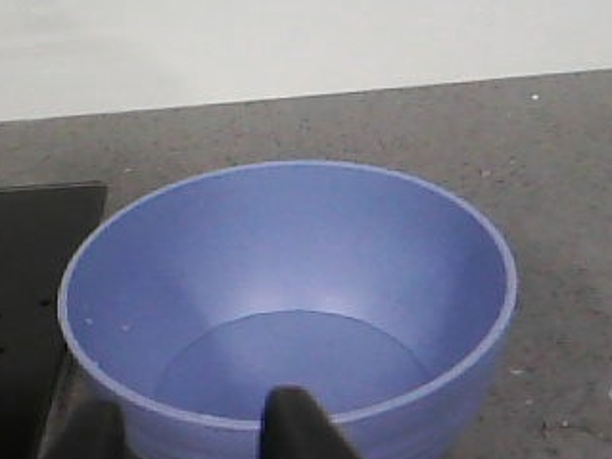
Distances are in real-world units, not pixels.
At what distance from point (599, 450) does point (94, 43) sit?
0.382m

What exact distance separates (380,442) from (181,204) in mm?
155

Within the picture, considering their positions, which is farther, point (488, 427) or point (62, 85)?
point (62, 85)

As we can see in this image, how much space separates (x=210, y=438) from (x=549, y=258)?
0.228 m

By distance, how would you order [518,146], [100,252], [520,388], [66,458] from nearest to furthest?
[66,458], [100,252], [520,388], [518,146]

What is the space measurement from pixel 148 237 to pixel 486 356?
15.1 centimetres

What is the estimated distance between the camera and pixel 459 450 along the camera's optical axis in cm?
34.1

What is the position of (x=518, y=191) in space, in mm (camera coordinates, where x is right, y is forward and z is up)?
(106, 488, 19)

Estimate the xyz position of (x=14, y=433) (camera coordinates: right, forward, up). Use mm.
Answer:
(-110, 348, -77)

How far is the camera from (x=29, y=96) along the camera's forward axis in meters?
0.589

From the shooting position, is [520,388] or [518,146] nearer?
[520,388]

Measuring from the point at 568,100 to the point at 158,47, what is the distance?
246mm

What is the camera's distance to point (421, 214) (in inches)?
14.37

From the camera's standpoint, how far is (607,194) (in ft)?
1.576

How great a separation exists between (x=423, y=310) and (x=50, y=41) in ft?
1.061

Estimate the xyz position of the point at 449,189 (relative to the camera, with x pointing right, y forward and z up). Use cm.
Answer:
(7.3, 49.3, 2.1)

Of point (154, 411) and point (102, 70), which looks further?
point (102, 70)

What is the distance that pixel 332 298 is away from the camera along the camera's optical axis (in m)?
0.396

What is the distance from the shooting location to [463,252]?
1.120ft

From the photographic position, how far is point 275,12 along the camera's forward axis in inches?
22.85

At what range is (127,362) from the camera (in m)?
0.347

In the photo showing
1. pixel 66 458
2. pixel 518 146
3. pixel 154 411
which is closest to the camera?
pixel 66 458

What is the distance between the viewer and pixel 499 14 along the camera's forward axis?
590 mm
